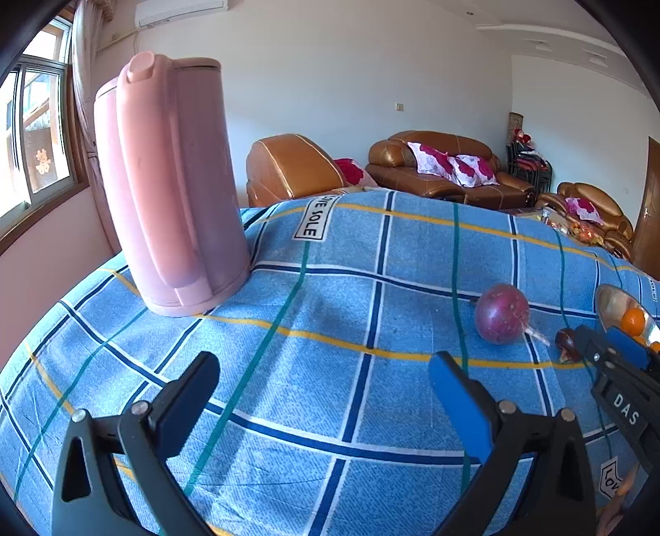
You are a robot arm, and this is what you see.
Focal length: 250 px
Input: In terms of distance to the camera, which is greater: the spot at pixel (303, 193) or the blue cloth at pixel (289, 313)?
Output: The spot at pixel (303, 193) is further.
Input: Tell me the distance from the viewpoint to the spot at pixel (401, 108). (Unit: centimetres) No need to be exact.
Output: Around 215 cm.
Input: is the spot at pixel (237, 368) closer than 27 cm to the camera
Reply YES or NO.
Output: YES
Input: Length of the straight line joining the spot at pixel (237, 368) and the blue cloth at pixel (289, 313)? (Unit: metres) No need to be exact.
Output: I get 0.07 m.
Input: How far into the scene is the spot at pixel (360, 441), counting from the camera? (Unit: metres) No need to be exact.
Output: Approximately 0.13 m.
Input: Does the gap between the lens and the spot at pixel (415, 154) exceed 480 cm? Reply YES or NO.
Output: NO
